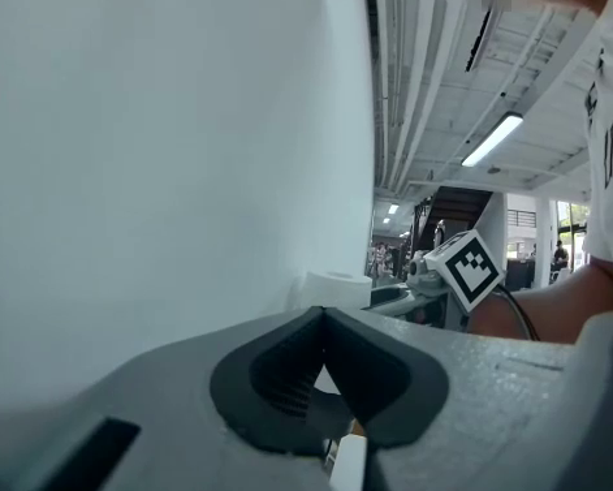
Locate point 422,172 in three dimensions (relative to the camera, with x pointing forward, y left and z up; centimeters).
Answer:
(312.7, -216.9, 132.0)

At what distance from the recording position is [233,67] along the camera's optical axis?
9.6 centimetres

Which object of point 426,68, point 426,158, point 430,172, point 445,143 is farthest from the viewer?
point 430,172

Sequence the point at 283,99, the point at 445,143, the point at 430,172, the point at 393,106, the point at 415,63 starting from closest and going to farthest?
the point at 283,99, the point at 415,63, the point at 393,106, the point at 445,143, the point at 430,172

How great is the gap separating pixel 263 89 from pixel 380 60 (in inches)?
55.41

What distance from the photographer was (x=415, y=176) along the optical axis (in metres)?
3.192

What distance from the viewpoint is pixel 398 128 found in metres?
1.770

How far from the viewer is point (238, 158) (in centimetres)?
12.9

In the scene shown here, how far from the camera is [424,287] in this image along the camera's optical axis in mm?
207

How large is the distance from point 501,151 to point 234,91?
10.465 ft

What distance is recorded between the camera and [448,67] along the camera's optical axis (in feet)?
2.749

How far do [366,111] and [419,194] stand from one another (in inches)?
138.84

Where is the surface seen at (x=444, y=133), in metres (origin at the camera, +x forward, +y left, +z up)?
(1.940, -1.810, 1.423)

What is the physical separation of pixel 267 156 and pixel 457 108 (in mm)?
2534

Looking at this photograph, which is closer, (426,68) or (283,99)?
(283,99)

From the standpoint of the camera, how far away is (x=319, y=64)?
22.8cm

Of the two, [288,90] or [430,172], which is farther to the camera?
[430,172]

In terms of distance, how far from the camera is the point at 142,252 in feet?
0.260

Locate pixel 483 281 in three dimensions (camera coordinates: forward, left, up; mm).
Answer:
(164, -185, -46)

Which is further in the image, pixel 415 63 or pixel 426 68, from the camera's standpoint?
pixel 426 68

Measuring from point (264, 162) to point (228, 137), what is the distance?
0.050 m

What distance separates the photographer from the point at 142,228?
0.252 feet

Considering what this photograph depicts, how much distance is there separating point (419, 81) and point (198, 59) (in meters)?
1.669
